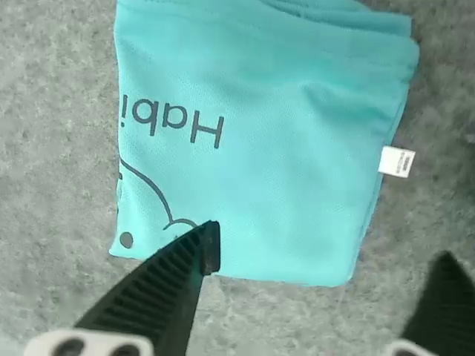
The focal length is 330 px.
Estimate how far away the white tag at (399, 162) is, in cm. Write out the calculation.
Real size: about 1.8 cm
Endpoints: (381, 158), (411, 165)
Apparent size = sqrt((411 - 381)^2 + (165 - 158)^2) = 31 px
Distance = focal length * real size / apparent size = 330 * 1.8 / 31 = 19.2 cm
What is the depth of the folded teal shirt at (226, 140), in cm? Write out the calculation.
Real size: about 16.3 cm
Endpoints: (118, 138), (389, 144)
Apparent size = sqrt((389 - 118)^2 + (144 - 138)^2) = 271 px
Distance = focal length * real size / apparent size = 330 * 16.3 / 271 = 19.8 cm
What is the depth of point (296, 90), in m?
0.189
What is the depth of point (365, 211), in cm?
20.7
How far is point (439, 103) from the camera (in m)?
0.184
